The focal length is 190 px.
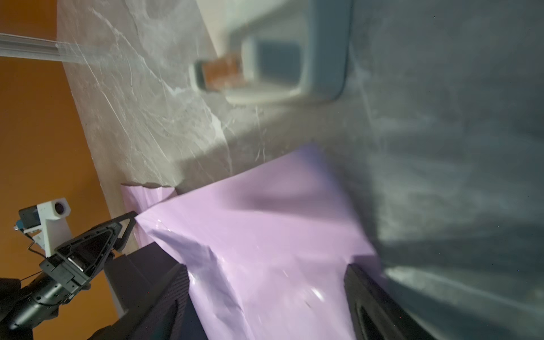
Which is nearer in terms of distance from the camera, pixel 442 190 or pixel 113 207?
pixel 442 190

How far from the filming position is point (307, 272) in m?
0.11

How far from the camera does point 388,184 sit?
78mm

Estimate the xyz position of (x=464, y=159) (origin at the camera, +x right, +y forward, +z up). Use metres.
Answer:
(0.064, 0.062, 0.002)

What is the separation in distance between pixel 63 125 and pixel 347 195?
861 millimetres

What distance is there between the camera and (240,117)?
0.12 metres

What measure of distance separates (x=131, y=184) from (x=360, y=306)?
0.41 m

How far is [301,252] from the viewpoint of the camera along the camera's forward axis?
0.11 m

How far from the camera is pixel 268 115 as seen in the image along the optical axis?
110mm

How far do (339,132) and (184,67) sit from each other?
13.5 centimetres

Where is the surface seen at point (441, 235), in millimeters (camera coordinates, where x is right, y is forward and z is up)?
(64, 70, -24)

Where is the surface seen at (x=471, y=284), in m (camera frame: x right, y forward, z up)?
(0.073, 0.068, -0.040)

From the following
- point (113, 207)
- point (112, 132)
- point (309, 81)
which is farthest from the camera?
point (113, 207)

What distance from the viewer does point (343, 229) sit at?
93 mm

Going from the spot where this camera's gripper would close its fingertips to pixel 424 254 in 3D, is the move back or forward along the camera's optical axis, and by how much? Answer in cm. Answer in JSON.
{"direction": "back", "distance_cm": 2.0}

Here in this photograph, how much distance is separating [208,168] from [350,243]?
121 mm

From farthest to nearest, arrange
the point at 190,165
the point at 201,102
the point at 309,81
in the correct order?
the point at 190,165, the point at 201,102, the point at 309,81

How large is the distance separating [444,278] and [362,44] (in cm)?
8.8

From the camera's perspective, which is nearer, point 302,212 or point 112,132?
point 302,212

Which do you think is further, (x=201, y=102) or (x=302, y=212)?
(x=201, y=102)

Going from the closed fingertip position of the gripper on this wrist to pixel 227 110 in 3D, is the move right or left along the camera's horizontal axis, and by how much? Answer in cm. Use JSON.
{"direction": "left", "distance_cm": 2.6}

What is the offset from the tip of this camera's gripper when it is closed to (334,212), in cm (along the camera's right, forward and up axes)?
(3.5, 0.0, 2.8)

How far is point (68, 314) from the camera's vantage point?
0.64 metres

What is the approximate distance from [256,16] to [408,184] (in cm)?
8.0

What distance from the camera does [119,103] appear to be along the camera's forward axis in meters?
0.29

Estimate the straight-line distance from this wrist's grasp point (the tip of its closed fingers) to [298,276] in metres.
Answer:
0.04

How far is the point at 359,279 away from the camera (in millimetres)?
81
